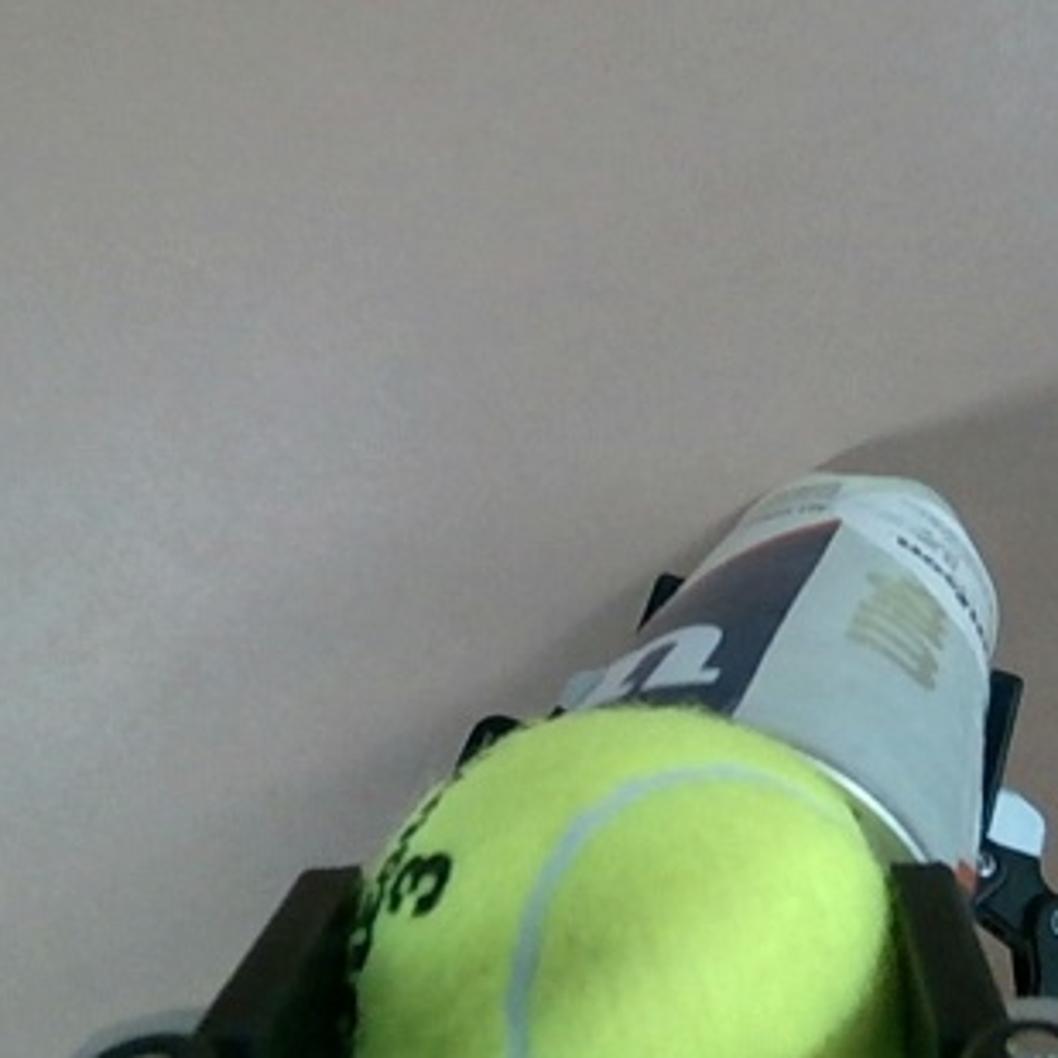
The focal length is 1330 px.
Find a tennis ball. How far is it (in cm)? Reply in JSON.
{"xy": [631, 1004], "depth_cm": 11.8}
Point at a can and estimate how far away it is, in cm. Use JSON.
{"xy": [830, 628], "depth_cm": 20.7}
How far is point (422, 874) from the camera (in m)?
0.13
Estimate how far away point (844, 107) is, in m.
0.35
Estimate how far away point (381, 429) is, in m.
0.38
